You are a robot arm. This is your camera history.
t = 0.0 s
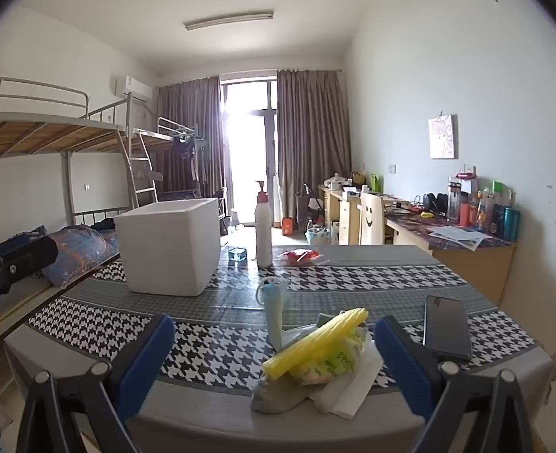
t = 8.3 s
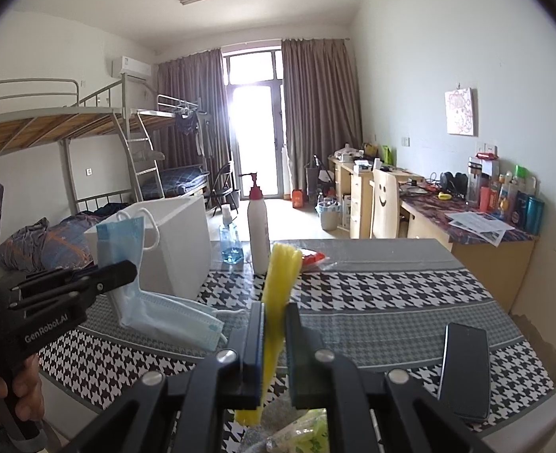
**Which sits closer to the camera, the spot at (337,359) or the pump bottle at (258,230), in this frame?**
spot at (337,359)

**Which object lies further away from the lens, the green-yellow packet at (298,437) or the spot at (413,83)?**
spot at (413,83)

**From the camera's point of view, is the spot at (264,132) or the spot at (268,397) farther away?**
spot at (264,132)

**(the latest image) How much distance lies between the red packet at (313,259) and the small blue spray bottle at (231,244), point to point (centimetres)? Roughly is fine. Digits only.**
18

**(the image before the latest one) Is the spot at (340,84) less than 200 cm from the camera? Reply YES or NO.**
NO

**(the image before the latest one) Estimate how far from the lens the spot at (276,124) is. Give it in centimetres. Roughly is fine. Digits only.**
390

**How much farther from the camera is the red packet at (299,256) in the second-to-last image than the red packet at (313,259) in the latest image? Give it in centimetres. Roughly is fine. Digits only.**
9

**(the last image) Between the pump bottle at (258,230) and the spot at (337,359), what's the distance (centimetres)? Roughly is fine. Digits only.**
39

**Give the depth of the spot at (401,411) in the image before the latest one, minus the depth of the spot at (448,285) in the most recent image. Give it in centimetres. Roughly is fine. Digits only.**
-22

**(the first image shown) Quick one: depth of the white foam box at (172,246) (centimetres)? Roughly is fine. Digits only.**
40

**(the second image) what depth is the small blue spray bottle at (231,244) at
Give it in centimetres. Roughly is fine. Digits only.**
53

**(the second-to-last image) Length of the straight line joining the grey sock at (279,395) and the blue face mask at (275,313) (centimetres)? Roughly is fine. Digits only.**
10

